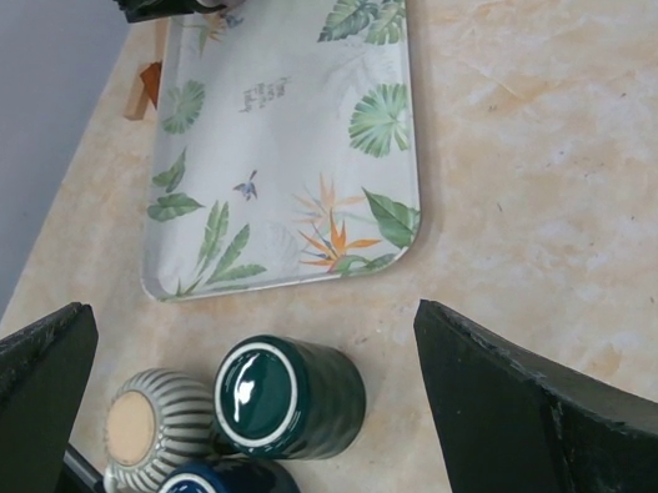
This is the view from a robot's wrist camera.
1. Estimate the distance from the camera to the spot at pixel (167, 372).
45.3 cm
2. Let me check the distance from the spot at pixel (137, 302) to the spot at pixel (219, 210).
14.1 cm
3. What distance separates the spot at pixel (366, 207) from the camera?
46.4 cm
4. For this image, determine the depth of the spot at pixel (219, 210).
54.3 cm
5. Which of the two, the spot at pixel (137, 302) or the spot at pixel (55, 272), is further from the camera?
the spot at pixel (55, 272)
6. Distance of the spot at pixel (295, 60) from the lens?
55.1 cm
